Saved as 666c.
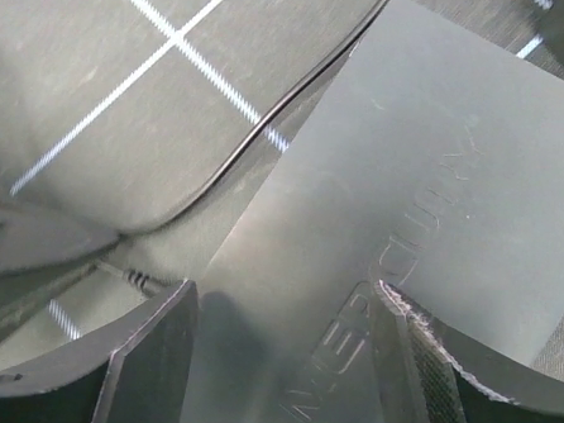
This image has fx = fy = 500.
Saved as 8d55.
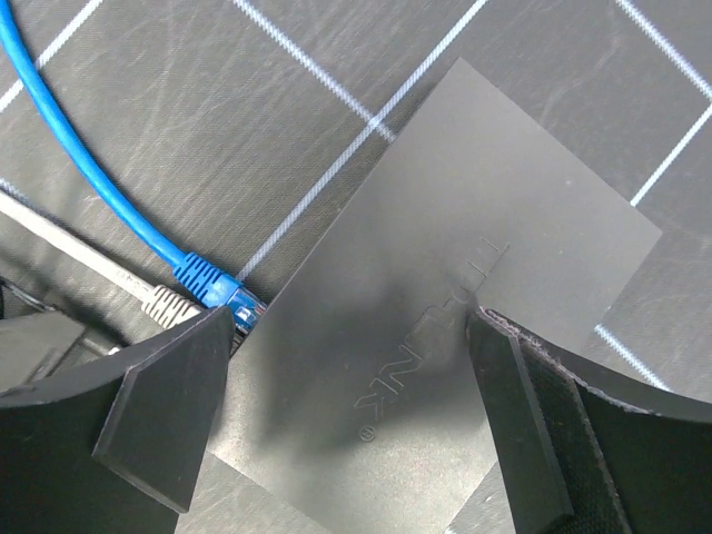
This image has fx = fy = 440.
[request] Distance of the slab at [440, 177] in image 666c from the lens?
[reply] 6.0 in.
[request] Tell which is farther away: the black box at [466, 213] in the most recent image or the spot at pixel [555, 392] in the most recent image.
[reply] The black box at [466, 213] in the most recent image.
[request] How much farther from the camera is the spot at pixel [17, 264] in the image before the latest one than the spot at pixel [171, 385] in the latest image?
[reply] 1.4 in.
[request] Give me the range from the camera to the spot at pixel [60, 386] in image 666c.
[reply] 2.7 in.
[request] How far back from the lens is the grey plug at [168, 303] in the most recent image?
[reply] 6.3 in.
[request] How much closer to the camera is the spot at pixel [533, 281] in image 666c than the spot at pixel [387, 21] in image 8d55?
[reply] 1.0 in.
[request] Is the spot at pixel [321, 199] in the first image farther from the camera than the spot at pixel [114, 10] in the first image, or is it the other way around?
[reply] The spot at pixel [114, 10] in the first image.
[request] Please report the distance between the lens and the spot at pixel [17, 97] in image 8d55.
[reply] 6.1 in.
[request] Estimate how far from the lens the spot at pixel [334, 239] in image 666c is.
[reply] 6.1 in.
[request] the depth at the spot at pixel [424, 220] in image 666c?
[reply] 5.9 in.
